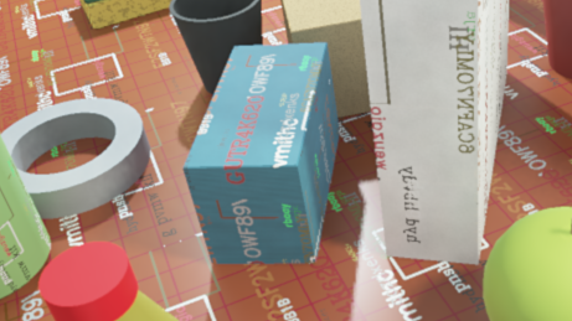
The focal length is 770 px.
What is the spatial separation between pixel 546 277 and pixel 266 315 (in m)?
0.171

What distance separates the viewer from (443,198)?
0.427m

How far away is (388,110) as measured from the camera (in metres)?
0.400

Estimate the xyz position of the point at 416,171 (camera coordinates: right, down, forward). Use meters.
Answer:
(0.072, 0.006, 0.420)

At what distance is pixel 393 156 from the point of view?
0.418 meters

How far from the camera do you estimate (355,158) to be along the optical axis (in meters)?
0.551

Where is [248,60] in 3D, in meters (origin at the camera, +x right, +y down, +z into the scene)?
(-0.024, -0.068, 0.527)

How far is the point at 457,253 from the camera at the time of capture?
450mm

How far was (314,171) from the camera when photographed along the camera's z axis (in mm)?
476

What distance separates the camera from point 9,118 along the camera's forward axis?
26.25 inches

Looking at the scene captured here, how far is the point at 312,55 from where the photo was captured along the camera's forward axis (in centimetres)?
51.9

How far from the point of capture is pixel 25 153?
60.1 centimetres

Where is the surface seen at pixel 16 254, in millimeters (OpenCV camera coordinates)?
(-162, 57, 483)
